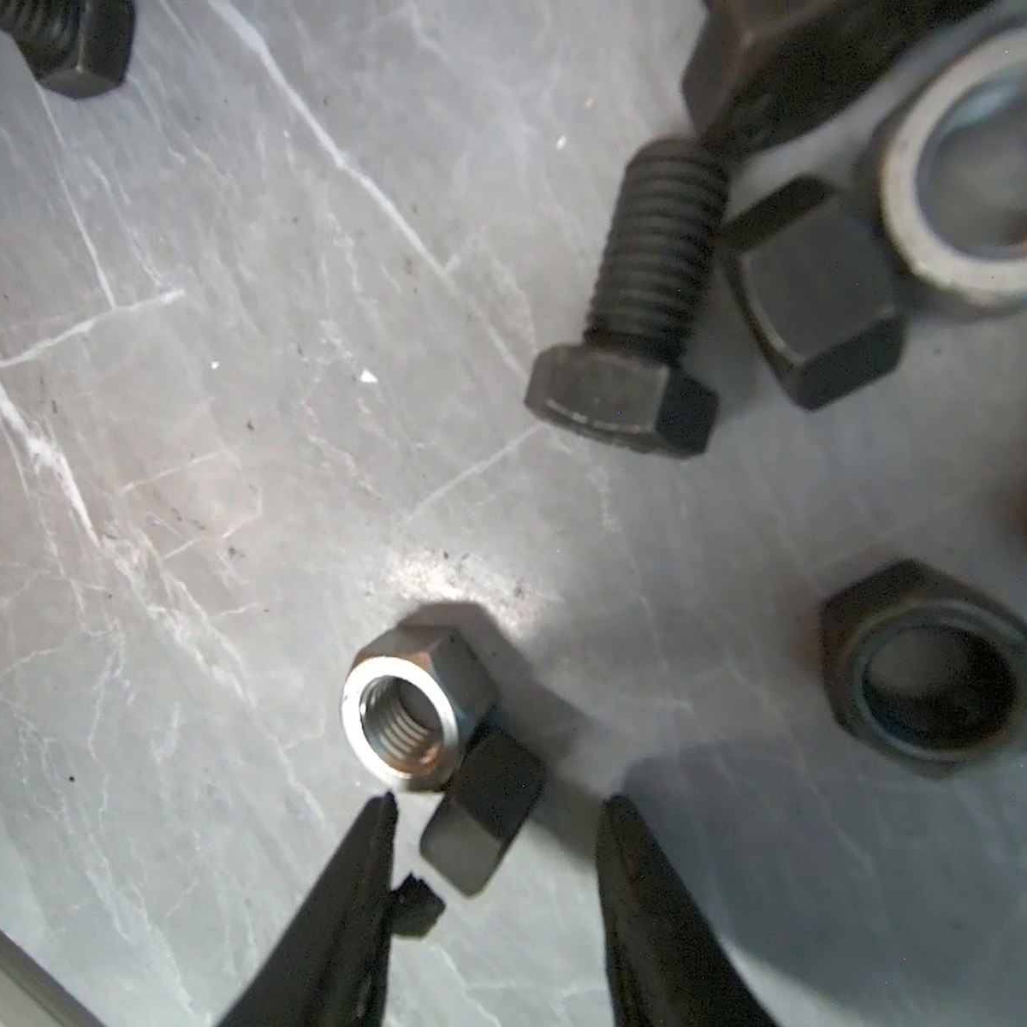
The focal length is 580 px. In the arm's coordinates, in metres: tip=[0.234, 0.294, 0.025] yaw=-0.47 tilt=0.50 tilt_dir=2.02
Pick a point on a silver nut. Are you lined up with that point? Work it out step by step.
Silver nut: at (406, 720)
Going straight down, the gripper lands at: (491, 826)
Offset right in the picture ≈ -0.018 m
Offset up in the picture ≈ 0.012 m
Picture right, in the arm's axes = (cos(yaw), sin(yaw)) = (cos(-0.47), sin(-0.47)) = (0.892, -0.453)
Picture up, in the arm's axes = (-sin(yaw), cos(yaw)) = (0.453, 0.892)
Move = offset right · picture right + offset up · picture up = -0.018 · (0.892, -0.453) + 0.012 · (0.453, 0.892) = (-0.011, 0.019) m
Target = tip + move = (0.234, 0.294) + (-0.011, 0.019) = (0.223, 0.313) m
Length of the move = √((-0.011)² + 0.019²) = 0.022 m
Lined up (within 0.02 m)? 0.022 ≥ 0.02, so no
